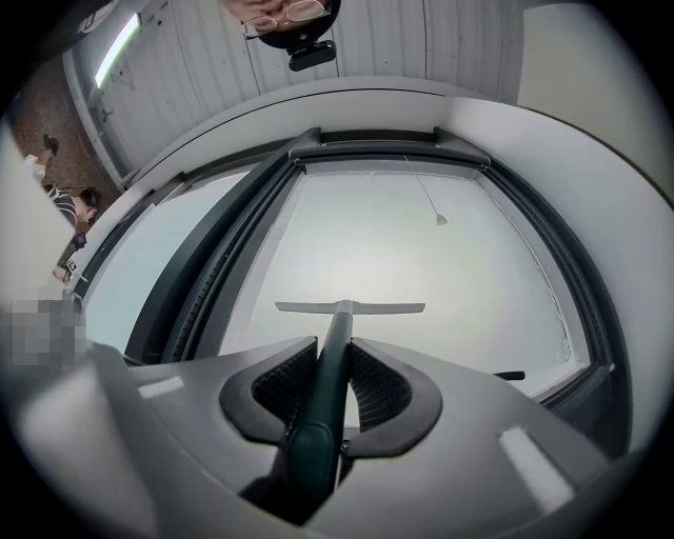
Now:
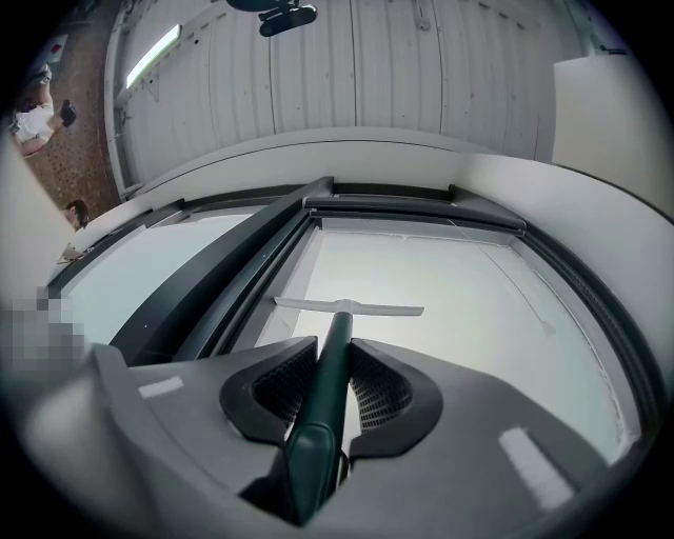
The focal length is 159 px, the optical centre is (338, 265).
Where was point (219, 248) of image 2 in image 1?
[237, 191]
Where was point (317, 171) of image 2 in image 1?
[305, 123]
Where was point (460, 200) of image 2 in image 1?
[443, 141]
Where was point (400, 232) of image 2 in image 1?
[368, 169]
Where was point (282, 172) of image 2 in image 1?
[272, 129]
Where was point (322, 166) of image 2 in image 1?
[309, 119]
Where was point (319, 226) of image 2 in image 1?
[304, 172]
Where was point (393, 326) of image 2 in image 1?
[344, 224]
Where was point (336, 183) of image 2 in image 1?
[323, 133]
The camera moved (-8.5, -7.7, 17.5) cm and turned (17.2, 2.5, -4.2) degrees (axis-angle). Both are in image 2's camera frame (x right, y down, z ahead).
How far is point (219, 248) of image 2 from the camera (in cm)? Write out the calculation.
Same point in image 1: (237, 191)
Lens distortion: too large to triangulate
Estimated depth ≈ 21.6 cm
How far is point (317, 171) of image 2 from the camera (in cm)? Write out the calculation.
Same point in image 1: (305, 123)
Lens distortion: too large to triangulate
Estimated depth ≈ 104.8 cm
